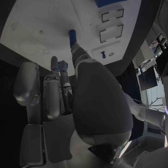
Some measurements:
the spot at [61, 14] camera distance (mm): 90
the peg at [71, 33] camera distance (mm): 126
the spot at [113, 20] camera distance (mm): 119
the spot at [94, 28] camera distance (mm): 149
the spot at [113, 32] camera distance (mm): 146
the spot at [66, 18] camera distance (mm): 99
